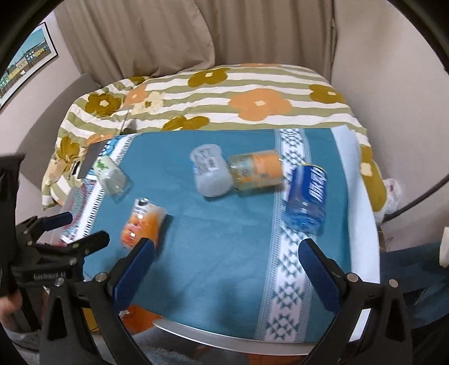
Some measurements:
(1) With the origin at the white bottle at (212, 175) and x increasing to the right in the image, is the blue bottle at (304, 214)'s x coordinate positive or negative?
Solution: Positive.
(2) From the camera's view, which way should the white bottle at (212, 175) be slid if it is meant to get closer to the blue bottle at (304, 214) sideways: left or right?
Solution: Right.
